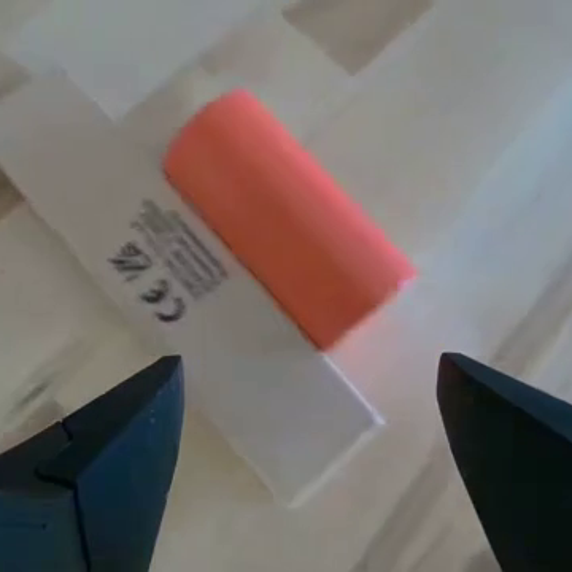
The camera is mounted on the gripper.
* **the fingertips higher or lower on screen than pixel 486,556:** higher
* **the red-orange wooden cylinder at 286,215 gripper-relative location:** 6 mm left, then 29 mm up, then 24 mm forward
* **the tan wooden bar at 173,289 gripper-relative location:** 33 mm left, then 11 mm up, then 21 mm forward
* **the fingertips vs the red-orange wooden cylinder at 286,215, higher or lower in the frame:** lower
